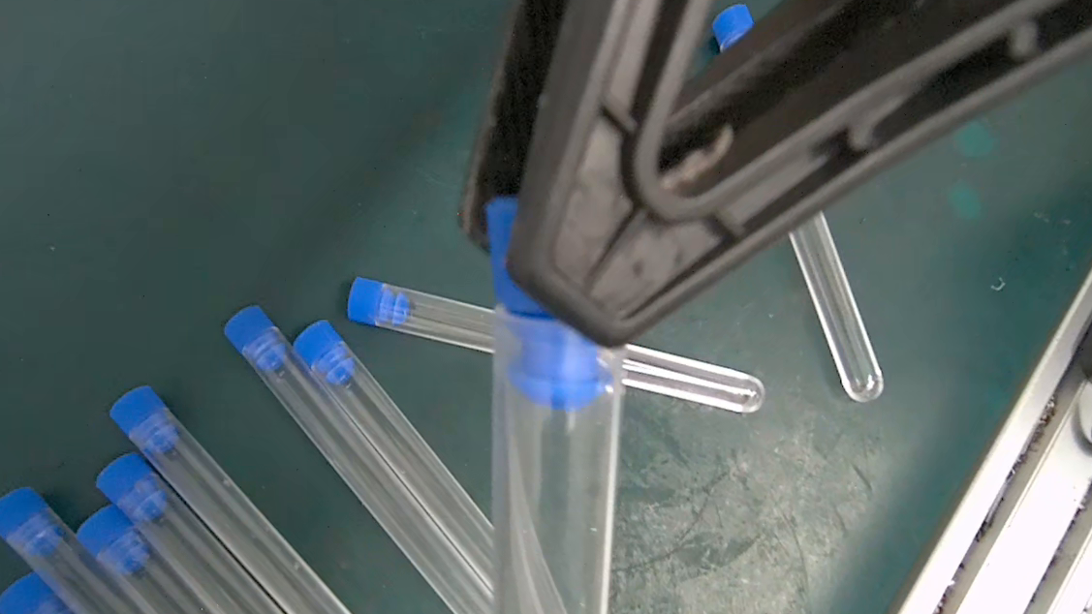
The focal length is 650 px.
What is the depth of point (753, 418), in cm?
24.9
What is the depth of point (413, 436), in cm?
23.5
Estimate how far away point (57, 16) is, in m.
0.249
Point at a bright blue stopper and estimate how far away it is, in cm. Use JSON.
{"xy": [140, 410], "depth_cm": 22.7}
